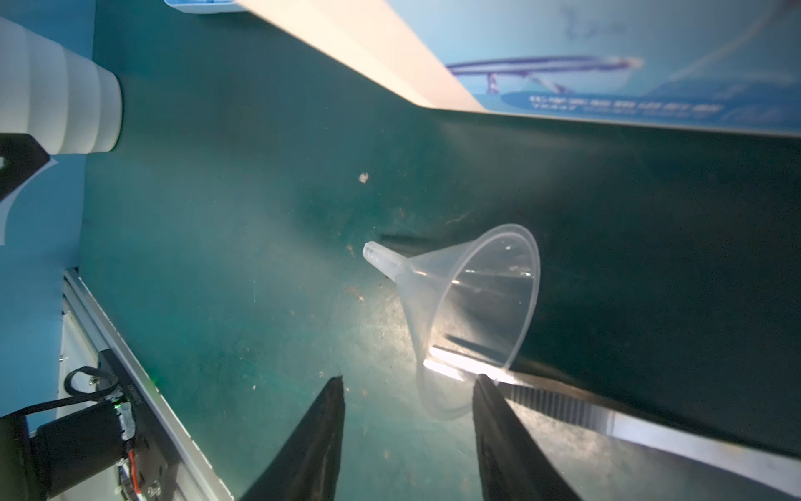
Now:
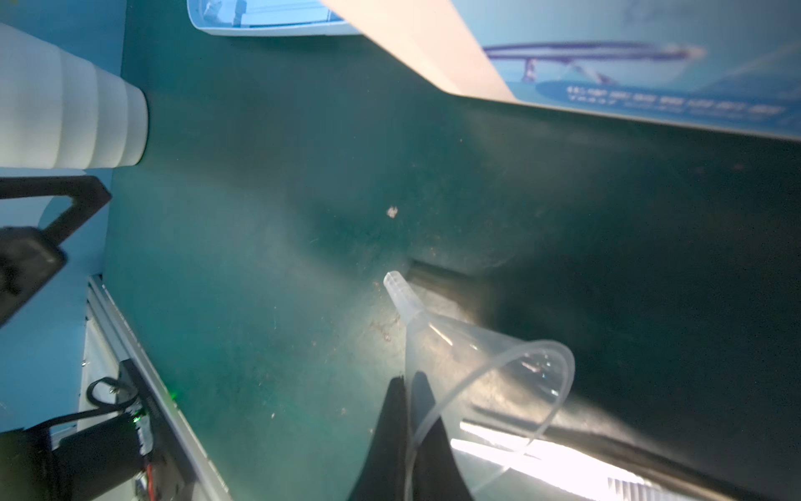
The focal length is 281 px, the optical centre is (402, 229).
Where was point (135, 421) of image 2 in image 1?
[116, 408]
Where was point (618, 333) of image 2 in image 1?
[564, 273]
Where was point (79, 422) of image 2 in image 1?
[57, 410]
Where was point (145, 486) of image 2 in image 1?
[128, 473]
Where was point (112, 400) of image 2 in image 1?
[91, 390]
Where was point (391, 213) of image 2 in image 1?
[362, 179]
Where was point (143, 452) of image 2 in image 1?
[125, 438]
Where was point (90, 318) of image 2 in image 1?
[67, 312]
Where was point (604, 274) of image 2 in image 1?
[552, 220]
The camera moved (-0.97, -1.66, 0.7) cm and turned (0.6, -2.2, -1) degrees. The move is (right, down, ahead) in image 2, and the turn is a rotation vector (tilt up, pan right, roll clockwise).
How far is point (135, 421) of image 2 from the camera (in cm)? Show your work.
Match in image 1: (116, 408)
Lens distortion: small, but non-square pixels can throw off triangulation
Depth by eye ~ 29.9 cm
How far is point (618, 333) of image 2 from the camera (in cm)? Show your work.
Match in image 1: (564, 273)
Lens distortion: small
With the camera's turn undone = (564, 273) rotated by (-0.6, 2.2, 1) degrees = (578, 280)
Shift in y = 280 - 333 = -53 px
Pixels from centre = 280 - 229 = 51 px
Depth = (focal length * move down - pixels from centre * move ahead) / shift = (281 * (-1.66) - 51 * 0.7) / (-53) = (-466.46 - 35.7) / (-53) = -502.16 / (-53) = 9.5 cm
